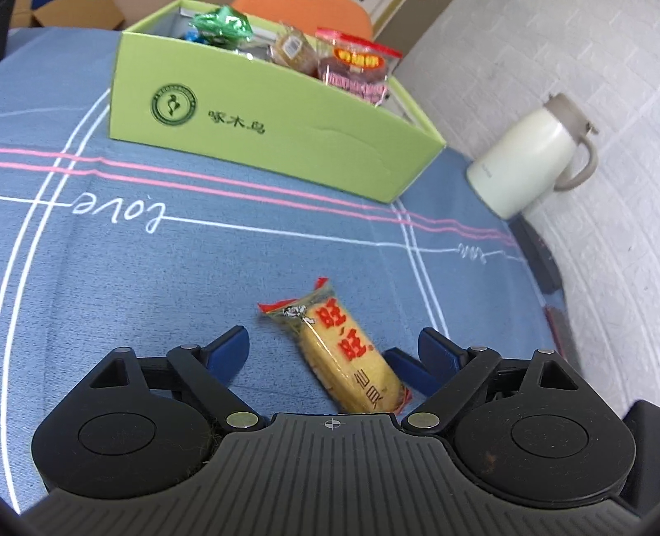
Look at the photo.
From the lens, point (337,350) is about 16 centimetres away.
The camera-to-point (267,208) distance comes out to 23 centimetres.
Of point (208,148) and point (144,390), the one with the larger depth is point (208,148).
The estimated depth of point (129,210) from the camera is 16 centimetres.
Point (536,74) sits 52 centimetres from the camera.
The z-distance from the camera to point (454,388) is 7 centimetres.
